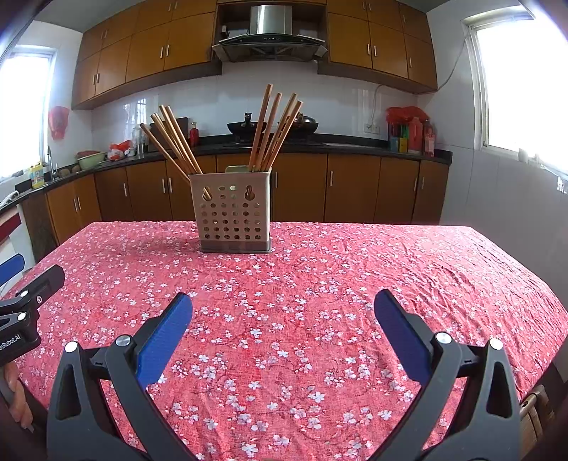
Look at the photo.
Prompt: From where the camera sits, does pixel (x=333, y=92) lie nearer than pixel (x=284, y=129)?
Response: No.

Prompt: Work out which of pixel (x=154, y=127) and pixel (x=136, y=248) is closer to the camera.
Response: Pixel (x=136, y=248).

Prompt: What's the range from the camera to pixel (x=285, y=68)? Roughly is fine.
Response: 1.6 meters.

